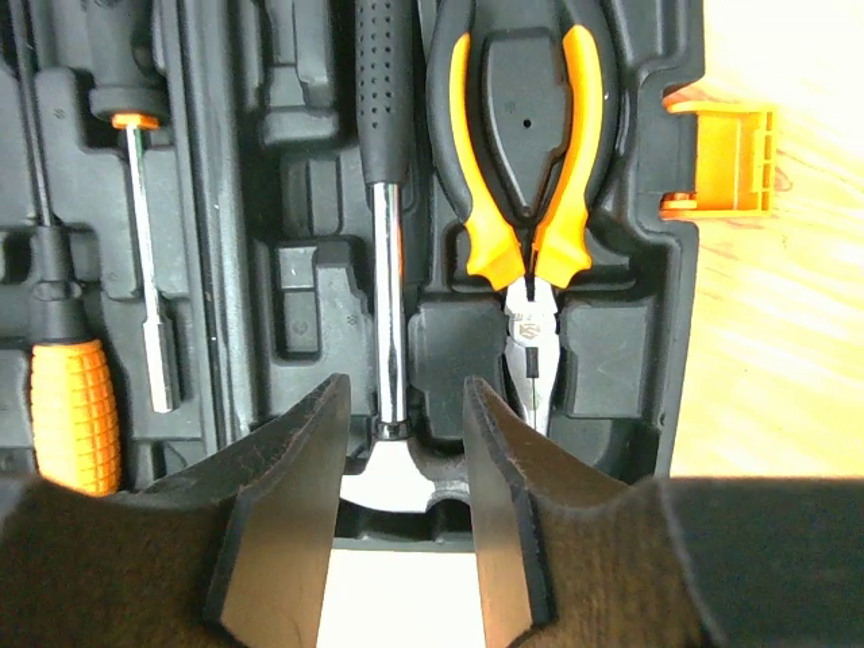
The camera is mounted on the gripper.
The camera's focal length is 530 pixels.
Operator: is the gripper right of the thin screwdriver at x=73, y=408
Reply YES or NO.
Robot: YES
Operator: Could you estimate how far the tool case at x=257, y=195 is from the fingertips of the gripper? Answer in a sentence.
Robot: The distance separating the tool case at x=257, y=195 from the fingertips is 0.08 metres.
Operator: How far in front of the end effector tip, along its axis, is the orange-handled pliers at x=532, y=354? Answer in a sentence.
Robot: The forward distance from the fingertips along the gripper's axis to the orange-handled pliers at x=532, y=354 is 0.02 metres.
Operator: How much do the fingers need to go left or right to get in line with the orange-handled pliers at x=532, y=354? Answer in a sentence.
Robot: The side-to-side move that centers the gripper on the orange-handled pliers at x=532, y=354 is 0.04 metres right.
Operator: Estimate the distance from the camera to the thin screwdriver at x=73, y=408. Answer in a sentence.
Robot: From the lens, the thin screwdriver at x=73, y=408 is about 0.19 metres away.
